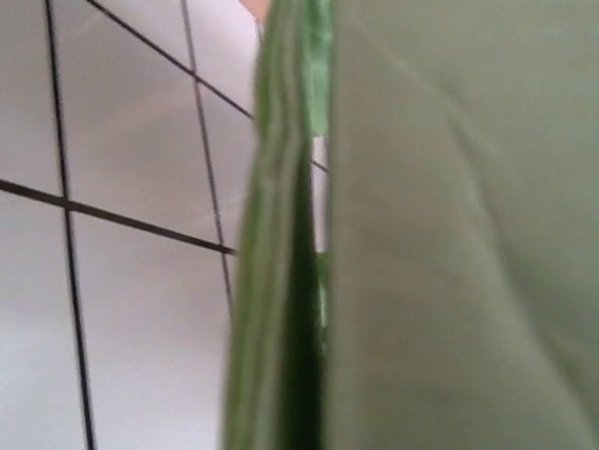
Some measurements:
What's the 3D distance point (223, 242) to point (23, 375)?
Approximately 140 millimetres.
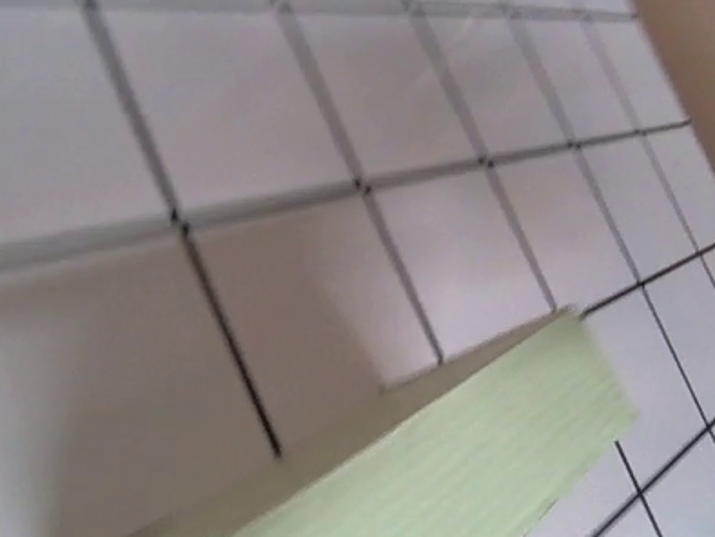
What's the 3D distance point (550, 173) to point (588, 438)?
Approximately 270 millimetres.
